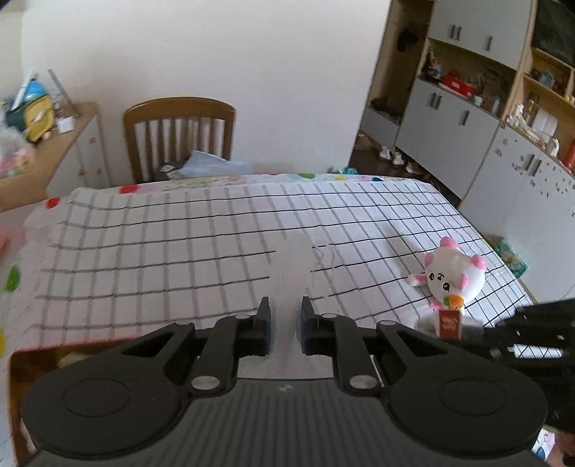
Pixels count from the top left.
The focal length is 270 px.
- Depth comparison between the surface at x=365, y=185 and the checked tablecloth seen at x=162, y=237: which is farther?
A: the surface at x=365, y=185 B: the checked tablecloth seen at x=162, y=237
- A: the surface at x=365, y=185
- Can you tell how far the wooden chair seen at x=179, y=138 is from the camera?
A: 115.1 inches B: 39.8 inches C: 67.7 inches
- B: 39.8 inches
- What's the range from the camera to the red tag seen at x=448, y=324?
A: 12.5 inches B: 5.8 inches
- B: 5.8 inches
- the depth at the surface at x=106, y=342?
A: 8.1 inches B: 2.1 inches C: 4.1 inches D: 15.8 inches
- A: 8.1 inches
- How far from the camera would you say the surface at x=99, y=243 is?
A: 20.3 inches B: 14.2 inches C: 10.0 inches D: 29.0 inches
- B: 14.2 inches
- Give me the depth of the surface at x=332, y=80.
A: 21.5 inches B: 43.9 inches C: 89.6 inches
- B: 43.9 inches
